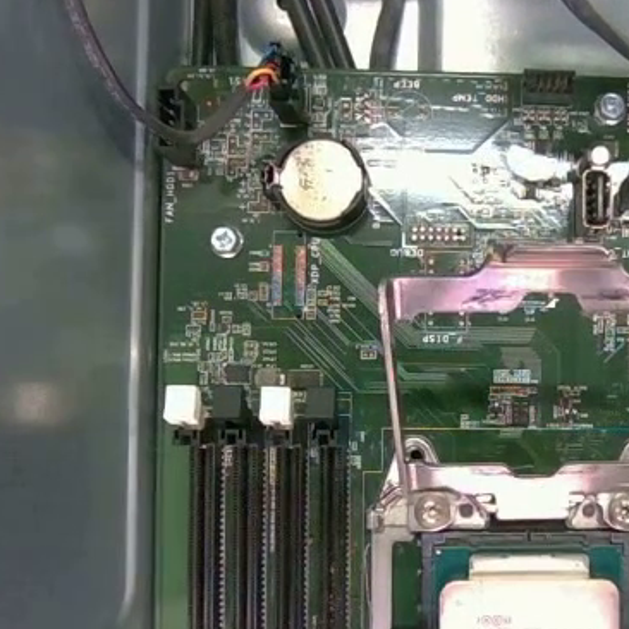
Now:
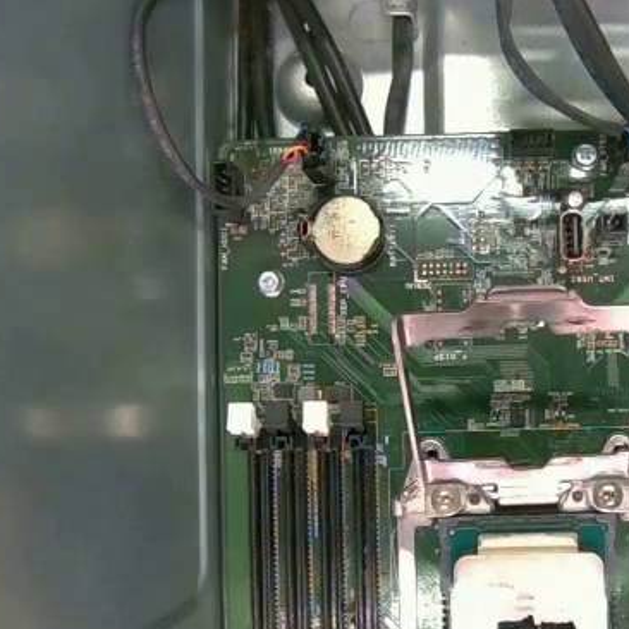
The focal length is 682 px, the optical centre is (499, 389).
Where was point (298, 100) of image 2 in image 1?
[267, 25]
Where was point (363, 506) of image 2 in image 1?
[330, 516]
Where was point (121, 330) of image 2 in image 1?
[20, 284]
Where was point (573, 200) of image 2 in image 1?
[597, 155]
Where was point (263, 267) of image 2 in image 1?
[218, 221]
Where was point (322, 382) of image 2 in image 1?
[285, 364]
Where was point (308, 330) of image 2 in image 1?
[270, 301]
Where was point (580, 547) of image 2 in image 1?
[590, 572]
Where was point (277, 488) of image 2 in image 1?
[226, 492]
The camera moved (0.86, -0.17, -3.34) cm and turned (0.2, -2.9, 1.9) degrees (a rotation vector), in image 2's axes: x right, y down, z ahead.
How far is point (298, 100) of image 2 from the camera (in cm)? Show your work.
In image 1: (267, 25)
Lens distortion: small
Without the rotation = (267, 25) rotated by (-0.2, 2.9, -1.9) degrees = (294, 41)
Disparity in y = 41 − 100 = -59 px
Pixels from centre = 41 − 389 = -348 px
Depth = (focal length × move down − pixels from centre × move ahead) / disparity = (682 × (-0.17) − (-348) × (-3.34)) / (-59) = (-115.94 − 1162.32) / (-59) = -1278.26 / (-59) = 21.7 cm
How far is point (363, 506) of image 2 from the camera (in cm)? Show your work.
In image 1: (330, 516)
Lens distortion: small
Without the rotation = (330, 516) rotated by (-0.2, 2.9, -1.9) degrees = (370, 522)
Disparity in y = 522 − 506 = 16 px
Pixels from centre = 522 − 389 = 133 px
Depth = (focal length × move down − pixels from centre × move ahead) / disparity = (682 × (-0.17) − 133 × (-3.34)) / 16 = (-115.94 − (-444.22)) / 16 = 328.28 / 16 = 20.5 cm
